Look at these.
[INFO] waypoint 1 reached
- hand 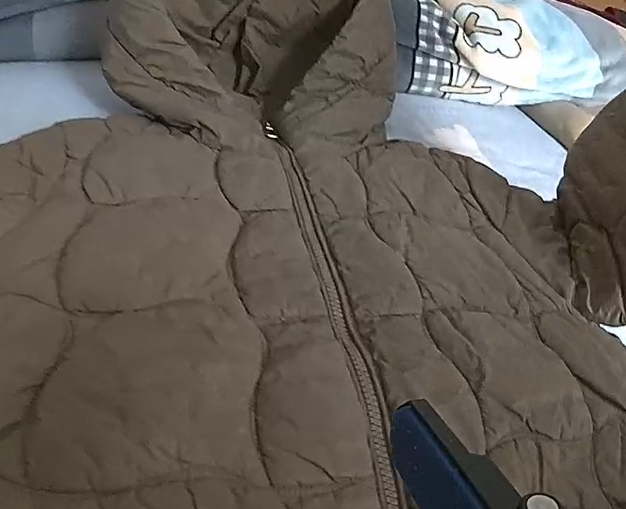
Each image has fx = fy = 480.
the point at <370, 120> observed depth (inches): 16.5
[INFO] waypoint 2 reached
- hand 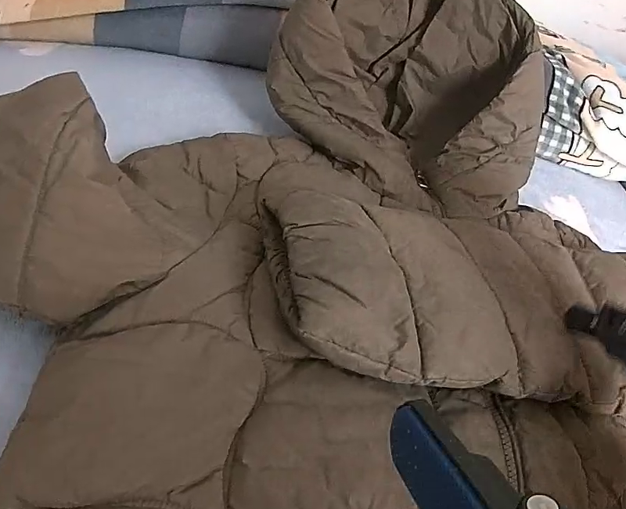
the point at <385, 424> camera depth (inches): 8.6
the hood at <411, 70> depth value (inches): 18.3
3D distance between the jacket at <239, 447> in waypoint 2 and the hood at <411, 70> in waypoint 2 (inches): 16.0
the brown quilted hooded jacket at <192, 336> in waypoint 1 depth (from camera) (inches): 8.4
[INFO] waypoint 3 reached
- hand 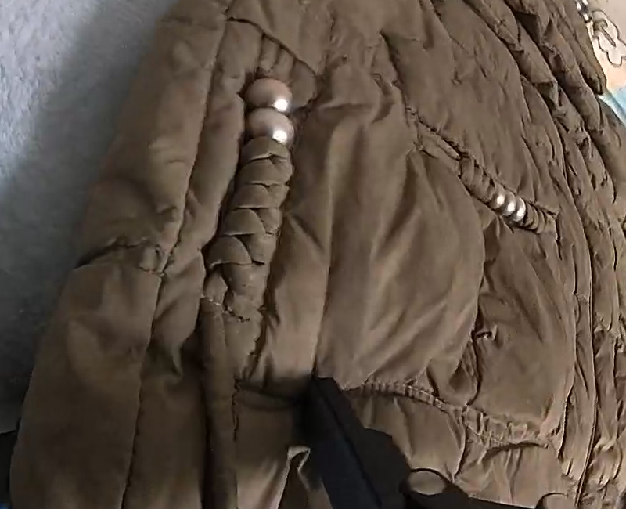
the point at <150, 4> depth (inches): 5.9
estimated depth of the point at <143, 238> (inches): 3.6
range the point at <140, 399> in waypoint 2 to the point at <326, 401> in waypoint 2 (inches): 3.3
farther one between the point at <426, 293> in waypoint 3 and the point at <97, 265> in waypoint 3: point at <426, 293> in waypoint 3
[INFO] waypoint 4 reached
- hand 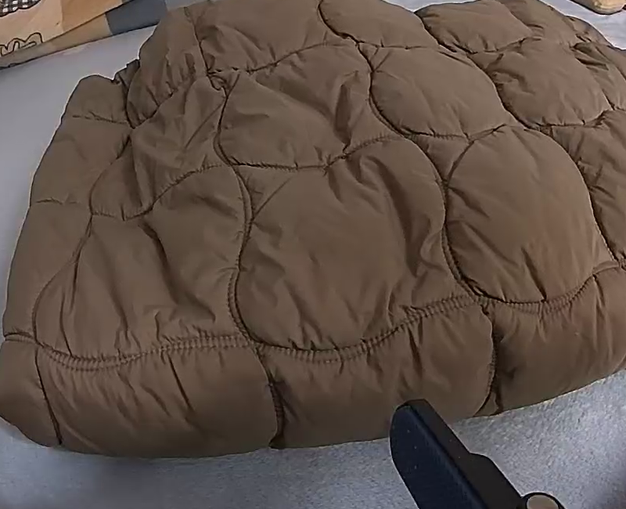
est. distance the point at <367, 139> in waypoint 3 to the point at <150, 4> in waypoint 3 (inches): 3.6
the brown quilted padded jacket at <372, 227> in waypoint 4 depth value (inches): 8.2
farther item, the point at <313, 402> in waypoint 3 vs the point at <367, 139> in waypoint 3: point at <367, 139> in waypoint 3
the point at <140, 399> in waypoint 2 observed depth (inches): 7.4
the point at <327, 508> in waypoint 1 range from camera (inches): 6.7
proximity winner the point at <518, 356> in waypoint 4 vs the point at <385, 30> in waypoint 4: point at <518, 356> in waypoint 4
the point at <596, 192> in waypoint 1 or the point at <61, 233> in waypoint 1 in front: point at <61, 233> in waypoint 1
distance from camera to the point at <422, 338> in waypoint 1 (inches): 9.8
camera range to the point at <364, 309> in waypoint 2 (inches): 9.0
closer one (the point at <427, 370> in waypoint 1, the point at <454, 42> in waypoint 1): point at <427, 370> in waypoint 1
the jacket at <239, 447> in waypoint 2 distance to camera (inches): 7.5
